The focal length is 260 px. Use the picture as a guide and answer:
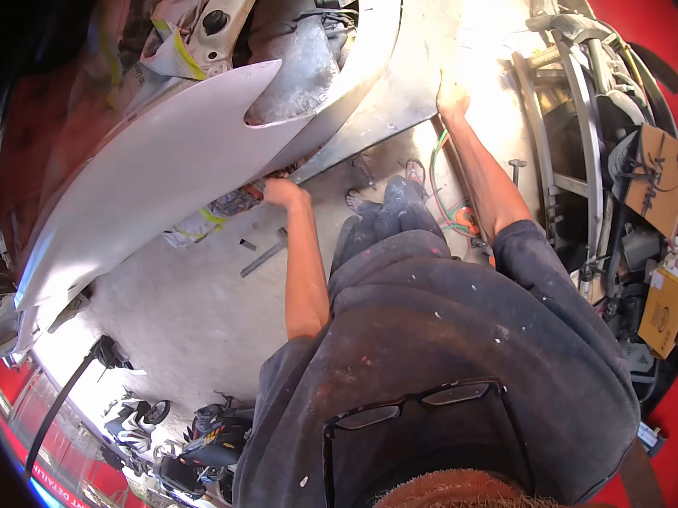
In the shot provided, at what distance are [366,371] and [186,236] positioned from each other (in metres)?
0.75

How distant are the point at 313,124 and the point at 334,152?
0.09 metres

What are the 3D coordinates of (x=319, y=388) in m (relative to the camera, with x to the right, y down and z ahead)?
(-0.023, 0.138, 0.243)

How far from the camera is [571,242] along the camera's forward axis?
42.76 inches

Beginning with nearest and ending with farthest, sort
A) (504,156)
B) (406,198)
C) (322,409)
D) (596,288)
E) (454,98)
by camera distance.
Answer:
(322,409), (454,98), (406,198), (596,288), (504,156)

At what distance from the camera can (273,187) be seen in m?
0.53

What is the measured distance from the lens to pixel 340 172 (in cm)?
131.7

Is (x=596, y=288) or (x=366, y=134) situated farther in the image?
(x=596, y=288)

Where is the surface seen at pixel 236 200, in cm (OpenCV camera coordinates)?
(-29.2, -15.1, 68.8)

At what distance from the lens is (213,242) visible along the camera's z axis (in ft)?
5.20

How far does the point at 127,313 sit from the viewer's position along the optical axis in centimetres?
171.7

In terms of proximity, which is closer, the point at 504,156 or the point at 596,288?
the point at 596,288

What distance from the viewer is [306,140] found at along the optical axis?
0.46m

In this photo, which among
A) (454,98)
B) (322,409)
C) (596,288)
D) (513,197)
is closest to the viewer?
(322,409)

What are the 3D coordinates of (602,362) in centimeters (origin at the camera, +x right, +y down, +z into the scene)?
(21.6, 9.0, 11.6)

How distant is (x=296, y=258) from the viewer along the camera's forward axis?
47.3 cm

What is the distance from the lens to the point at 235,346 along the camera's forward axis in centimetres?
187.1

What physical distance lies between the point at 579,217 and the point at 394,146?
120.6 cm

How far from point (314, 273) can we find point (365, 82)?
376 mm

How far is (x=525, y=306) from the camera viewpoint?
216 mm

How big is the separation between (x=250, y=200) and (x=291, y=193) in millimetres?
250

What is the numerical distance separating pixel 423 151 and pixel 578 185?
989 millimetres

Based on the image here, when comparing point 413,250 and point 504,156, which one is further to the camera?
point 504,156
